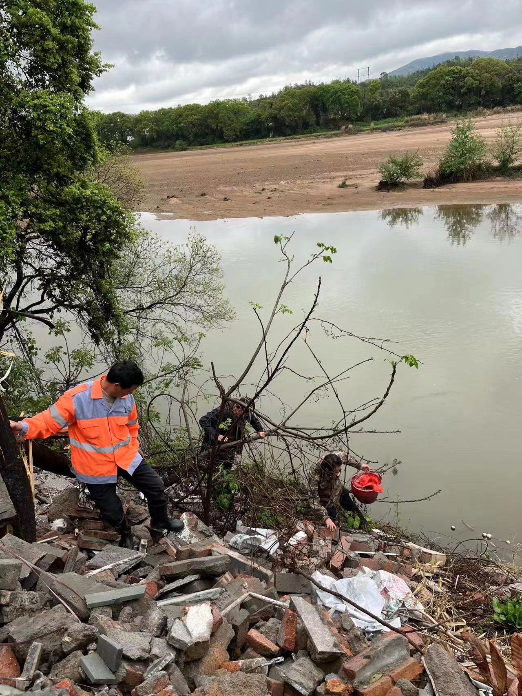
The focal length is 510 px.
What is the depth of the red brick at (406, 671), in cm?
278.9
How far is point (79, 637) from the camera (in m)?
2.535
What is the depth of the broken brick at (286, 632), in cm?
296.1
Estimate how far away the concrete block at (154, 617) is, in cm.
287.9
